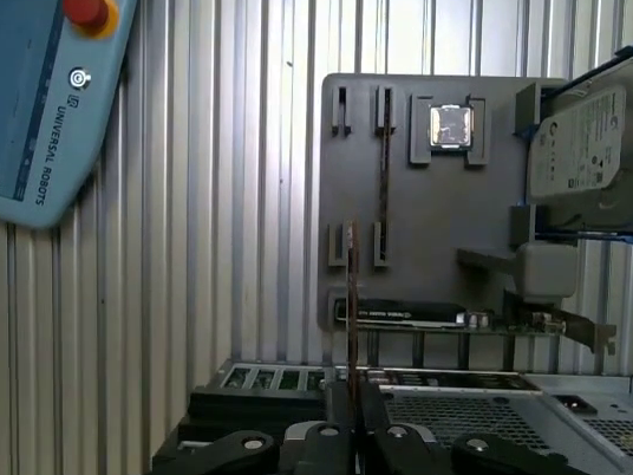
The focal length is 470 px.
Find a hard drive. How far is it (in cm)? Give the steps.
Pixel: (588, 141)
Edges: (608, 231), (611, 68)
Apparent size = √((611 − 608)² + (231 − 68)²) = 163 px
True size ≈ 9.8 cm
Depth = focal length × true size ÷ apparent size = 470 × 9.8 ÷ 163 = 28.3 cm
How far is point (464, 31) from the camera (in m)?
0.388
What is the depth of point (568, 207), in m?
0.322
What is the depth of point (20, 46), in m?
0.361
